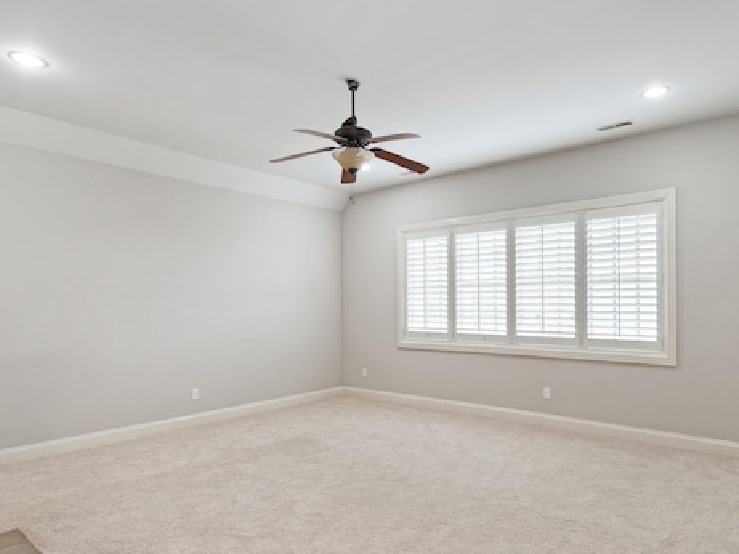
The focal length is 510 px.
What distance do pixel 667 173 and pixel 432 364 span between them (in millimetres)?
3376

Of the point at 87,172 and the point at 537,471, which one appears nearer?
the point at 537,471

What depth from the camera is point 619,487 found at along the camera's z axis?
11.5ft

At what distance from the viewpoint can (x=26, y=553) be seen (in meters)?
2.78

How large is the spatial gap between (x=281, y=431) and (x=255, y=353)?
1305 mm

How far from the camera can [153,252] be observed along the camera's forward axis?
18.0 ft

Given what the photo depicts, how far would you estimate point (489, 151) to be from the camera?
5418 millimetres

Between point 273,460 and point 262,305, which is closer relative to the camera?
point 273,460

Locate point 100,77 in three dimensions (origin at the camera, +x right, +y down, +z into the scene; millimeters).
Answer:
(-1911, -1416, 3800)

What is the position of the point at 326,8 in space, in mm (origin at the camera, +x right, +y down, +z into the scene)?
(-232, -1481, 2894)

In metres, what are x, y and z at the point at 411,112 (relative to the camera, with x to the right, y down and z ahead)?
(0.36, -1.39, 4.37)

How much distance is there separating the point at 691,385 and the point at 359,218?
15.1ft

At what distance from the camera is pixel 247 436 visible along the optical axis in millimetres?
5164

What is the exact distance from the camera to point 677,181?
14.9 ft

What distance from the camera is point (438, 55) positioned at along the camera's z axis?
11.1 feet

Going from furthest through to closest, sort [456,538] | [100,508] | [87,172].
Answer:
[87,172], [100,508], [456,538]

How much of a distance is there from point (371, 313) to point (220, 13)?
4.70 metres

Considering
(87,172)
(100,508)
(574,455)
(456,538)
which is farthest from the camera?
(87,172)

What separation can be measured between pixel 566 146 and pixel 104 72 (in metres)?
4.16

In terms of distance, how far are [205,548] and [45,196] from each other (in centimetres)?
361

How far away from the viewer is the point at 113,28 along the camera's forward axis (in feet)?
10.3

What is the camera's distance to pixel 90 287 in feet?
16.5

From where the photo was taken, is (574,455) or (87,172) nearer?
(574,455)
